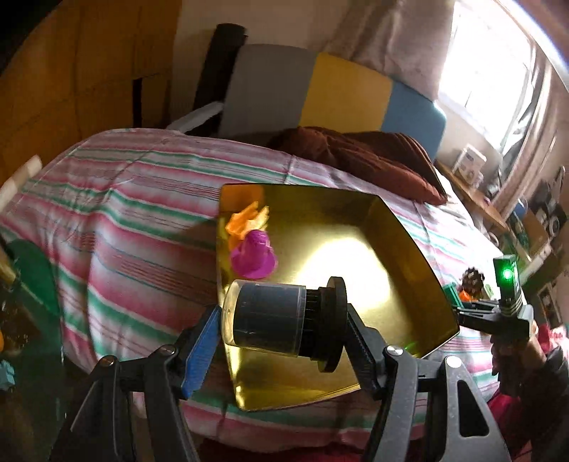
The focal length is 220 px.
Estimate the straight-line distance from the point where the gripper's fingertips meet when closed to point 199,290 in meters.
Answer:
0.142

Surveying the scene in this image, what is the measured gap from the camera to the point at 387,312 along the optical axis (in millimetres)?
265

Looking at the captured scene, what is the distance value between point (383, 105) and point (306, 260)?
964 millimetres

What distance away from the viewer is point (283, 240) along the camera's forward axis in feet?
1.032

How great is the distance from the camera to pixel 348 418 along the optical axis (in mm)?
169

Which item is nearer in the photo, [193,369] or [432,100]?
[193,369]

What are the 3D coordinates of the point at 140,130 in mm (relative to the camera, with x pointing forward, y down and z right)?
(517, -372, -442)

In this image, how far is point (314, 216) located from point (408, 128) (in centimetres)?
92.2

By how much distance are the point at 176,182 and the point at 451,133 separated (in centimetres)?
162.3

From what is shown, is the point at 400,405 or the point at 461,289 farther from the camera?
the point at 461,289

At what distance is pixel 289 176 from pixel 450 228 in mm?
496

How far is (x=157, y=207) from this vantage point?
12.33 inches

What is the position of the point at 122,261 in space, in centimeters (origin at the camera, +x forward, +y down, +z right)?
(23.5, 1.8, -20.7)

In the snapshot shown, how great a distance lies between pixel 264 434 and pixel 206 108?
1034mm

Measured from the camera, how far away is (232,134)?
0.962 m

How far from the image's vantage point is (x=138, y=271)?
0.764 ft

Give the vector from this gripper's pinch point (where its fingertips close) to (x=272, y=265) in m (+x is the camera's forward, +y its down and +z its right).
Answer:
(0.135, -0.013, -0.008)

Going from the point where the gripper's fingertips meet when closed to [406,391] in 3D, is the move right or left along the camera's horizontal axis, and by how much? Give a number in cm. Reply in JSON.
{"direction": "right", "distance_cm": 3.9}

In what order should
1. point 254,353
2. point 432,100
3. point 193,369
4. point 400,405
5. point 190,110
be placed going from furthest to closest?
point 190,110 → point 432,100 → point 254,353 → point 193,369 → point 400,405

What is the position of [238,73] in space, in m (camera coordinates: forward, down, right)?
(0.778, -0.829, -0.197)

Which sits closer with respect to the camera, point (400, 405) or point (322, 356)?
point (400, 405)

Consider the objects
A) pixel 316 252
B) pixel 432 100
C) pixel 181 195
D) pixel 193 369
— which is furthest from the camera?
pixel 432 100

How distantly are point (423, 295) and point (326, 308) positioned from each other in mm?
257

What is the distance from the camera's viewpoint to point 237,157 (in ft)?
1.506

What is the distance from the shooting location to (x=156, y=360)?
0.203ft

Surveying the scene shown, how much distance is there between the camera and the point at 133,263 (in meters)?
0.238

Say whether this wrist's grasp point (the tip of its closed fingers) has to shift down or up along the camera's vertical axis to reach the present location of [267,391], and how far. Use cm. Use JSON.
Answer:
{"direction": "down", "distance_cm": 10.5}
